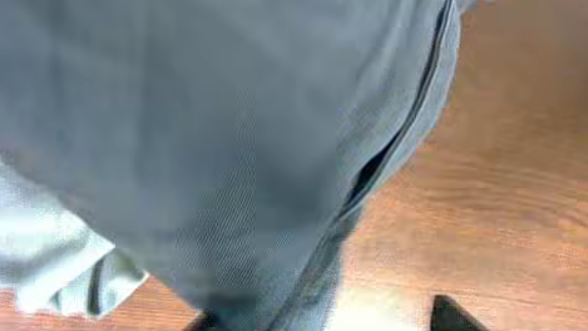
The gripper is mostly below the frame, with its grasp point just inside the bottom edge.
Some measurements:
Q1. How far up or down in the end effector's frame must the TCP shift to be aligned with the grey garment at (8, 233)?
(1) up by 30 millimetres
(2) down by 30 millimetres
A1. 2

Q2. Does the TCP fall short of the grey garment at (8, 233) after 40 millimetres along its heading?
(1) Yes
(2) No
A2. 1

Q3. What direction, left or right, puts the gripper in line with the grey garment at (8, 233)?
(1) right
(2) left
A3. 2

